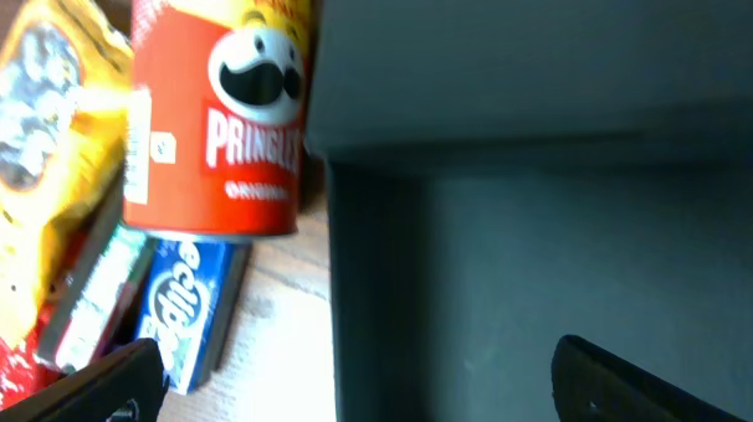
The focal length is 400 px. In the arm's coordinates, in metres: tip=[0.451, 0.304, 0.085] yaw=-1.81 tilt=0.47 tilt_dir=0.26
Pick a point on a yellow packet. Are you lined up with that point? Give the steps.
Yellow packet: at (45, 135)
Spot straight below the gripper: (401, 294)
Offset right in the image ≈ -0.165 m
Offset up in the image ≈ 0.073 m
Image right, in the arm's axes = (cos(yaw), sin(yaw)) = (cos(-1.81), sin(-1.81)) = (-0.237, -0.972)
Image up, in the arm's axes = (-sin(yaw), cos(yaw)) = (0.972, -0.237)
Move = offset right * image right + offset up * image up = -0.165 * (-0.237, -0.972) + 0.073 * (0.972, -0.237) = (0.110, 0.143) m
New position = tip + move = (0.451, 0.304) + (0.110, 0.143) = (0.561, 0.447) m
Length of the move = sqrt(0.110^2 + 0.143^2) = 0.180 m
Lined up (within 0.02 m)? 0.180 >= 0.02, so no
